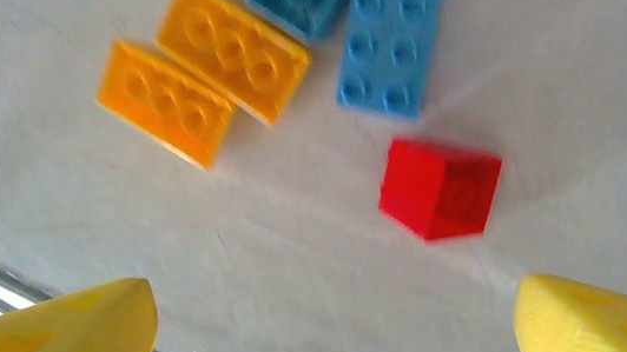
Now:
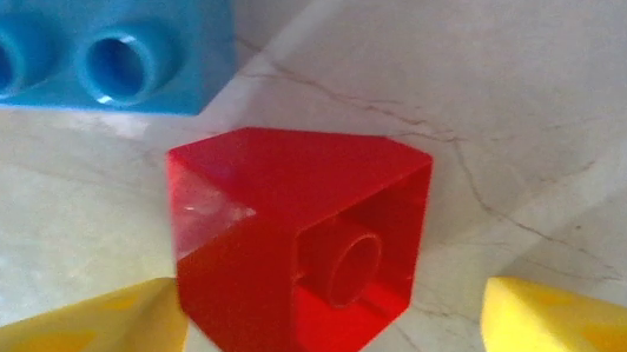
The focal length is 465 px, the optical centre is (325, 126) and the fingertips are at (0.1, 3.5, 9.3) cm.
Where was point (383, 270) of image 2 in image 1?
[473, 204]
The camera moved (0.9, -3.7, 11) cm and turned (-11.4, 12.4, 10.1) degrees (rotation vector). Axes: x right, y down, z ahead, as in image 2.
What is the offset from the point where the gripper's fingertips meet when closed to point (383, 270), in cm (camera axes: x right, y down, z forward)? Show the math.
Match in image 1: (473, 204)
Lens distortion: small
Without the rotation = (473, 204) rotated by (11.4, -12.4, -10.1) degrees = (370, 92)
Parallax in y = 92 − 270 = -178 px
Pixels from centre = 92 − 126 = -34 px
Depth = (focal length × move down − pixels from centre × move ahead) / parallax = (465 × (-3.7) − (-34) × 11) / (-178) = (-1720.5 − (-374)) / (-178) = -1346.5 / (-178) = 7.6 cm
Right of the camera = (x − centre x) × depth / focal length = (383 − 325) × 7.6 / 465 = 0.9 cm
Down from the camera = (y − centre y) × depth / focal length = (270 − 126) × 7.6 / 465 = 2.4 cm
Offset = (right, down, depth) − fingertips = (0.9, 2.4, 7.6) − (0.1, 3.5, 9.3) = (0.8, -1.1, -1.7) cm
Would closing now pinch that exact spot? maybe
